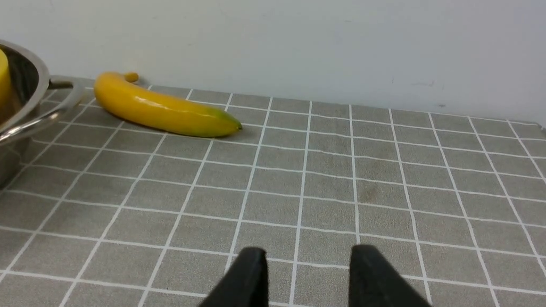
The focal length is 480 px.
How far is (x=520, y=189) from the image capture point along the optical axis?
1.484 ft

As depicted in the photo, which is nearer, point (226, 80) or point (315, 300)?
point (315, 300)

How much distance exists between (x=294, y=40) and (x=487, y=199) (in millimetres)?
277

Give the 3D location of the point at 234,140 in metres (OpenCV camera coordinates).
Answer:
(-0.040, -0.014, 0.506)

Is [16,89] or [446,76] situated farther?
[446,76]

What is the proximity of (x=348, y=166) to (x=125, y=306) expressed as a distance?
9.71 inches

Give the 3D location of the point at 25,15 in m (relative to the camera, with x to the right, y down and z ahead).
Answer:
(-0.289, -0.161, 0.582)

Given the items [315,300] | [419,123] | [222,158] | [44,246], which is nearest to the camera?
[315,300]

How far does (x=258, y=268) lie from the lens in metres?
0.102

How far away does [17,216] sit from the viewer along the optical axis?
0.386m

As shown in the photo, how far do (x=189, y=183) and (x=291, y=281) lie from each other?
0.145m

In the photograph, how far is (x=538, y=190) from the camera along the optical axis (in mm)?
452

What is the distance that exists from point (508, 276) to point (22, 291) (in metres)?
0.339

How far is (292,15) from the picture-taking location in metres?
0.547

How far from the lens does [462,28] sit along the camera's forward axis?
53.5 centimetres

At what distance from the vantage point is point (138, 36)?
1.911 ft

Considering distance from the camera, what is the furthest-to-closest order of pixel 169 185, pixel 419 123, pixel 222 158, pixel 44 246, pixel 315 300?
1. pixel 419 123
2. pixel 222 158
3. pixel 169 185
4. pixel 44 246
5. pixel 315 300

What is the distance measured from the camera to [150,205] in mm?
406

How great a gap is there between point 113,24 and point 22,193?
249mm

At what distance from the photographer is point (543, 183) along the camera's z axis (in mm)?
462

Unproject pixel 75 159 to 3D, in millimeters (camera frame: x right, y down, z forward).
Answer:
(-184, 5, 460)

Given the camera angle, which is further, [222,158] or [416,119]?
[416,119]

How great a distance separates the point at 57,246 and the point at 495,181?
0.390 m
